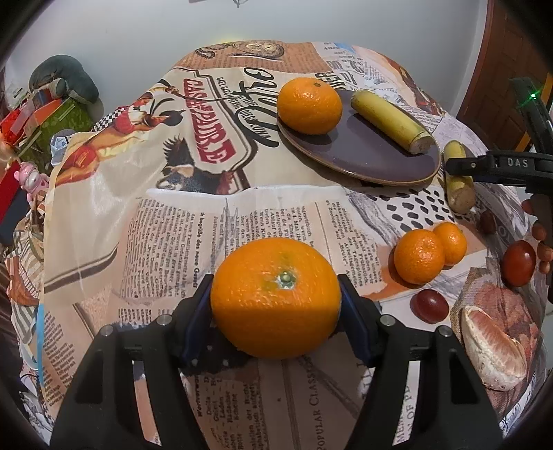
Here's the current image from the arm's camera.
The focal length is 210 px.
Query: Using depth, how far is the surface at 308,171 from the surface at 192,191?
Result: About 10.0 cm, straight-line.
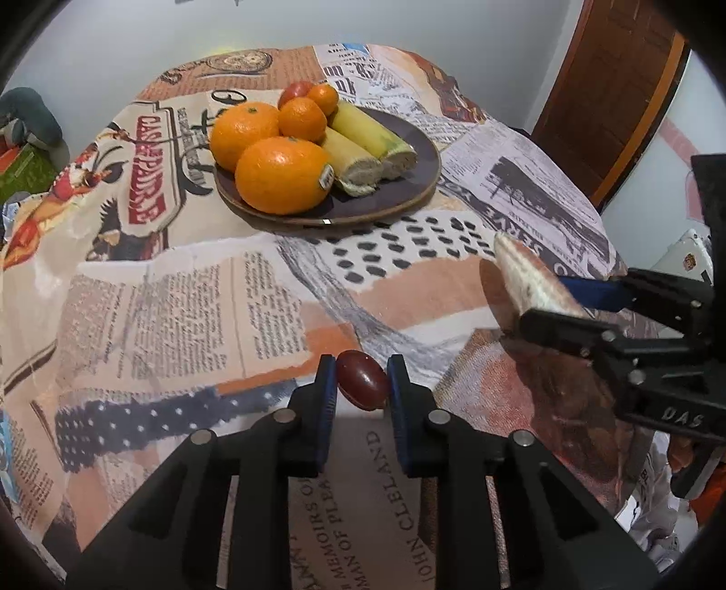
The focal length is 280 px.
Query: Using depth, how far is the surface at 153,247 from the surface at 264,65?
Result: About 44.0 cm, straight-line.
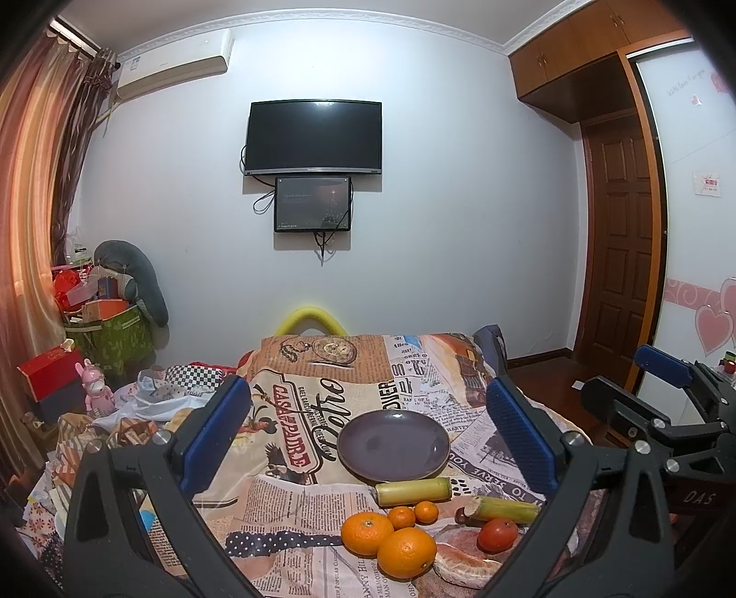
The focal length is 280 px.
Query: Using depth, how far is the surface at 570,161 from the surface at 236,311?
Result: About 266.8 cm, straight-line.
